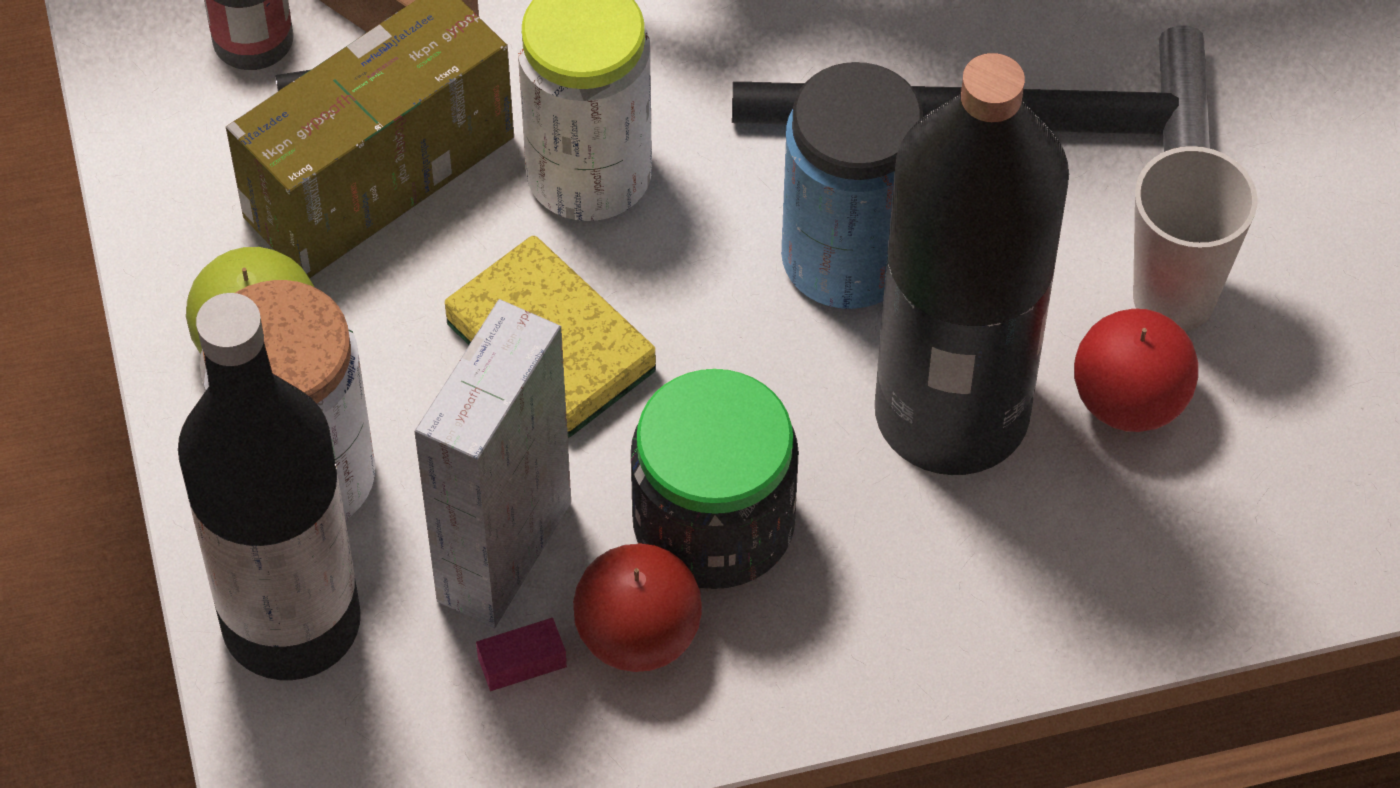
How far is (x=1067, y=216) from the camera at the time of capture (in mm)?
2038

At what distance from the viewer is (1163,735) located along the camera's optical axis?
2.604 metres

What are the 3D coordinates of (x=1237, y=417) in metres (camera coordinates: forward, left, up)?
(1.967, -0.302, -0.013)

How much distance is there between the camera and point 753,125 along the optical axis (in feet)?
6.793

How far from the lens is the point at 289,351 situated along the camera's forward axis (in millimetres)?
1821

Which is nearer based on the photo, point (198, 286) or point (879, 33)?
point (198, 286)

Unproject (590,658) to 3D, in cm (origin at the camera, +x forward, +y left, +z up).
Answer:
(188.7, 5.9, -14.3)

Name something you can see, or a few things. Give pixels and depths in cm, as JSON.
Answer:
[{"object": "bottle", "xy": [969, 274], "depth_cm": 177.4}]

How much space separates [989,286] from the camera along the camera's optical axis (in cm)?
178.3

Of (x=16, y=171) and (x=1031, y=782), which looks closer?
(x=1031, y=782)

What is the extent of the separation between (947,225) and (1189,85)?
360 mm

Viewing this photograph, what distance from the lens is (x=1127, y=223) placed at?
6.677 feet

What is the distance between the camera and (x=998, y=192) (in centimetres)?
173.4

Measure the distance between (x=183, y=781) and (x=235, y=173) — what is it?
2.385 feet

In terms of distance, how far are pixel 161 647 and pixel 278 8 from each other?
734 mm

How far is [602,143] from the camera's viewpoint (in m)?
1.964

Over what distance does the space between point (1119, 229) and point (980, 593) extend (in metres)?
0.256

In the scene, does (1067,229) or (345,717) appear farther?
(1067,229)
